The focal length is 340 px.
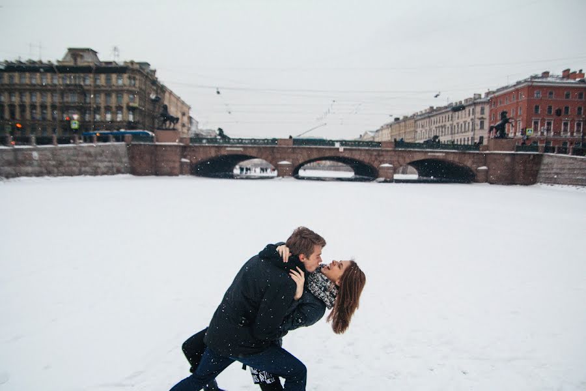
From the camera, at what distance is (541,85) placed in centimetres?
5300

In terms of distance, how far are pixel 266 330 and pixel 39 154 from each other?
3111cm

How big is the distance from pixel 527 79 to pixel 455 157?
2924 centimetres

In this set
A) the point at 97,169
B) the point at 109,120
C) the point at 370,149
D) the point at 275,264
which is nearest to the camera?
the point at 275,264

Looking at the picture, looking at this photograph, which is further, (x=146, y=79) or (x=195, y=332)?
(x=146, y=79)

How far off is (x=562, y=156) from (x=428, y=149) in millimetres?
11535

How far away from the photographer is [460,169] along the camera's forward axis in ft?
132

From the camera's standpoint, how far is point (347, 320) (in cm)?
244

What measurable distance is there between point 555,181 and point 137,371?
38.5 m

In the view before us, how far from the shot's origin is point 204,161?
4181 centimetres

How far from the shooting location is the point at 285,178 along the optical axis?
36.4m

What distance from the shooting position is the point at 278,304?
2.29 m

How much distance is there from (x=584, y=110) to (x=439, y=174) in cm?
2664

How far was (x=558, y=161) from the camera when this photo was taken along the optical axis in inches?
1236

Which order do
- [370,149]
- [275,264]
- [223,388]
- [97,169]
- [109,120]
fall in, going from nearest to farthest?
[275,264], [223,388], [97,169], [370,149], [109,120]

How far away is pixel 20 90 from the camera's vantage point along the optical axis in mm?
51344

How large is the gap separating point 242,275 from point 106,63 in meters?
61.5

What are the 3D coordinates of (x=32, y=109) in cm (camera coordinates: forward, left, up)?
(5175, 3939, 1306)

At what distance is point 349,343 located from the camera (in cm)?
436

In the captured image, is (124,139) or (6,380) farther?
(124,139)

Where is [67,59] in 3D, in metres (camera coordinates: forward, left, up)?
(54.06, 35.69, 21.47)

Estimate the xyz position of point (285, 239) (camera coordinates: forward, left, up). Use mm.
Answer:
(9719, 213, -1250)
